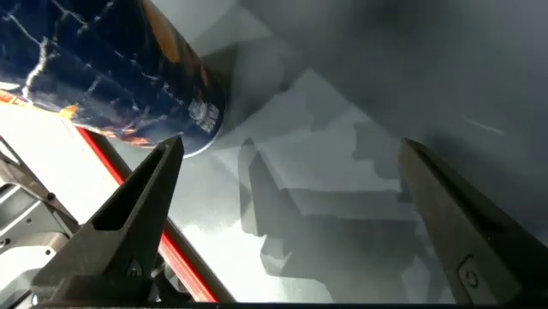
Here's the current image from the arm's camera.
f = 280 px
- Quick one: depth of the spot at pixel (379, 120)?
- Approx. 0.200 m.
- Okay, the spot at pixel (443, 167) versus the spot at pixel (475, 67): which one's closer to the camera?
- The spot at pixel (443, 167).
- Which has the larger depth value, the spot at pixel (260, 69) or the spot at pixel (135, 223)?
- The spot at pixel (260, 69).
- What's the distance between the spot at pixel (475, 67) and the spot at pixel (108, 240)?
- Approx. 0.244 m.
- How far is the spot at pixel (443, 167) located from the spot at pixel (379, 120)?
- Approx. 0.109 m.
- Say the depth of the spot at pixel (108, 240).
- Approx. 0.070 m.
